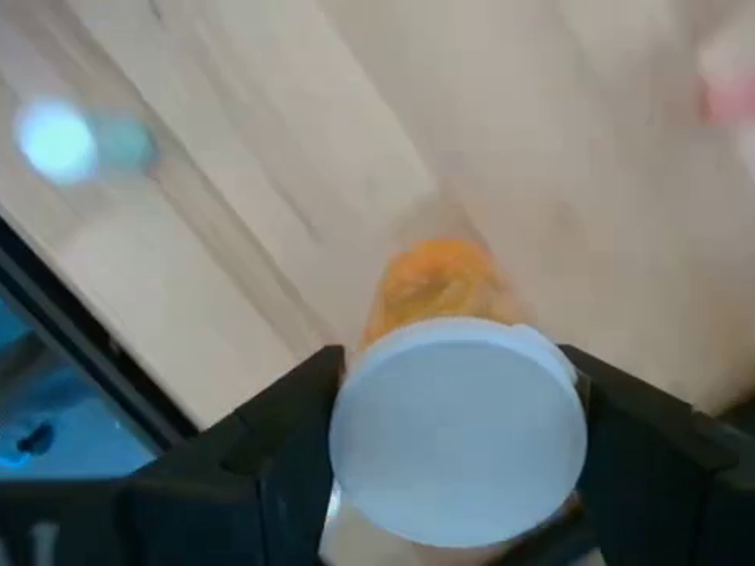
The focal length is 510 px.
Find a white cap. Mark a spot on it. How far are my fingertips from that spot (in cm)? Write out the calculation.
Where the fingertips would meet: at (462, 362), depth ≈ 10.9 cm
White cap: at (460, 431), depth ≈ 8.0 cm
Forward = object depth - fingertip depth = 8.0 - 10.9 = -2.9 cm
Right of the fingertips ≈ -0.3 cm
Down from the fingertips ≈ 0.6 cm
Straight-line distance = √(forward² + right² + down²) = √((-2.9)² + (-0.3)² + 0.6²) = 3.0 cm
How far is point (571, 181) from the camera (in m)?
0.26
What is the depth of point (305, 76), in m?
0.24
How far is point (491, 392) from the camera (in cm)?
7.9
